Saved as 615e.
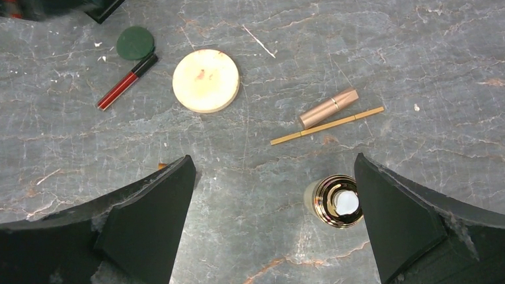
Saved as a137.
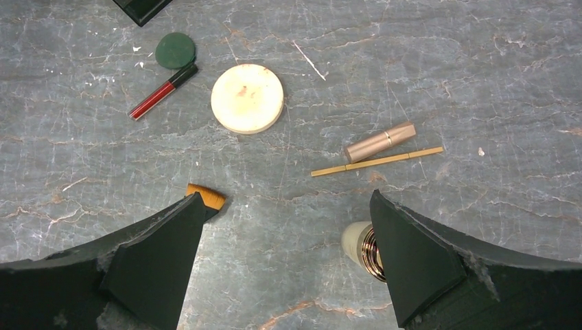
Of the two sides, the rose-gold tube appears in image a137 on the right.
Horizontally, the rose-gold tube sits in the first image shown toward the right.
